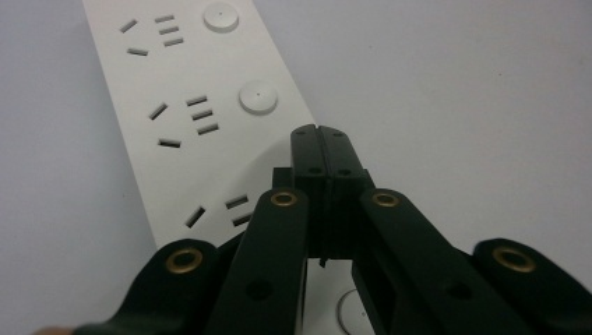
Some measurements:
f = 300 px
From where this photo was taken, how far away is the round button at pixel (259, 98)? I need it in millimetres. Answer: Around 118 millimetres.
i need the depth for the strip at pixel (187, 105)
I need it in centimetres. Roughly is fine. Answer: Around 11 centimetres.
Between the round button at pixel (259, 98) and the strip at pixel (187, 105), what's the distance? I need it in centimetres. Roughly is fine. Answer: Around 3 centimetres.
